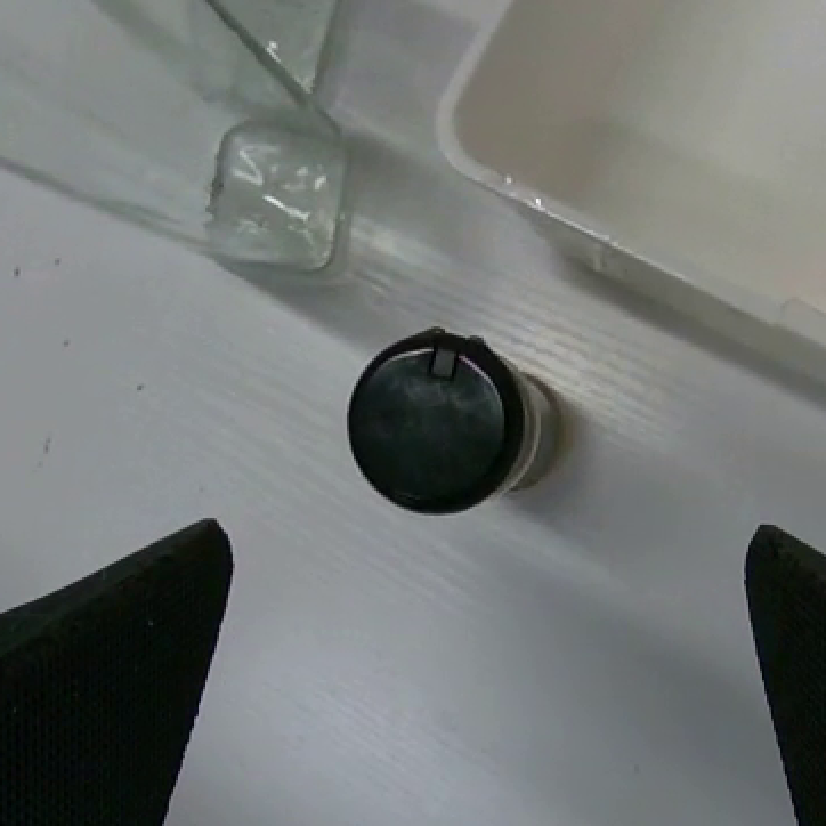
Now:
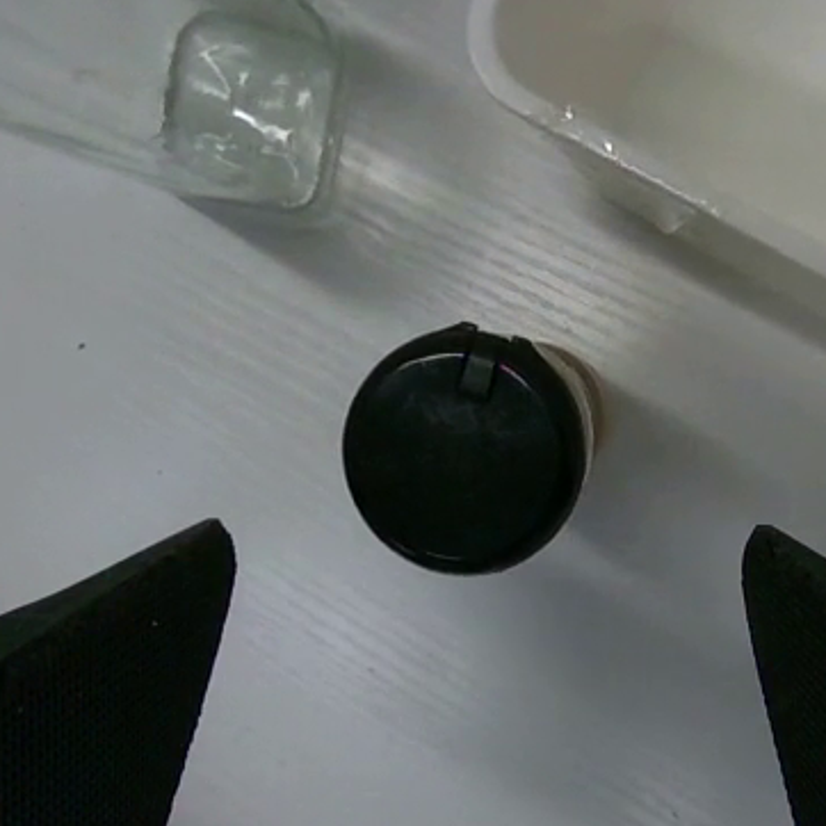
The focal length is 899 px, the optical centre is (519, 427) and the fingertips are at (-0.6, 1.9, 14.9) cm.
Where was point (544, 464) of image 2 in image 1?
[493, 428]
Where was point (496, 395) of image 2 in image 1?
[457, 377]
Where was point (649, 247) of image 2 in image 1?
[592, 288]
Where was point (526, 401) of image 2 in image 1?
[479, 380]
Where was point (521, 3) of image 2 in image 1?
[479, 100]
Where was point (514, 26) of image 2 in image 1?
[473, 117]
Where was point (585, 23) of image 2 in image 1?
[530, 117]
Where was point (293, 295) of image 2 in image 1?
[313, 341]
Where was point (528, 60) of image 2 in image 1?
[484, 143]
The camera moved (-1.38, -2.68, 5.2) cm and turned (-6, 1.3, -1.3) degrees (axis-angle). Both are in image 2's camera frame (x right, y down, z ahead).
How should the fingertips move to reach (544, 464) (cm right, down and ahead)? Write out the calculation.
In image 1: (493, 428)
Lens distortion: small
Corrected for the turn = (493, 428) rotated by (6, -1.3, 1.3) degrees = (473, 333)
Parallax in y = 333 - 464 = -131 px
Pixels from centre = 333 - 427 = -94 px
Depth = (focal length * move down - pixels from centre * move ahead) / parallax = (899 * (-2.68) - (-94) * 5.2) / (-131) = (-2409.32 - (-488.8)) / (-131) = -1920.52 / (-131) = 14.7 cm
Right of the camera = (x - centre x) * depth / focal length = (544 - 519) * 14.7 / 899 = 0.4 cm
Down from the camera = (y - centre y) * depth / focal length = (464 - 427) * 14.7 / 899 = 0.6 cm
Offset = (right, down, depth) - fingertips = (0.4, 0.6, 14.7) - (-0.6, 1.9, 14.9) = (1.0, -1.3, -0.2) cm
Between the fingers? maybe
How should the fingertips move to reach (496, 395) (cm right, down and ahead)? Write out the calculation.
In image 1: (457, 377)
Lens distortion: small
Corrected for the turn = (457, 377) rotated by (6, -1.3, 1.3) degrees = (438, 280)
Parallax in y = 280 - 395 = -115 px
Pixels from centre = 280 - 427 = -147 px
Depth = (focal length * move down - pixels from centre * move ahead) / parallax = (899 * (-2.68) - (-147) * 5.2) / (-115) = (-2409.32 - (-764.4)) / (-115) = -1644.92 / (-115) = 14.3 cm
Right of the camera = (x - centre x) * depth / focal length = (496 - 519) * 14.3 / 899 = -0.4 cm
Down from the camera = (y - centre y) * depth / focal length = (395 - 427) * 14.3 / 899 = -0.5 cm
Offset = (right, down, depth) - fingertips = (-0.4, -0.5, 14.3) - (-0.6, 1.9, 14.9) = (0.2, -2.4, -0.6) cm
Between the fingers? no
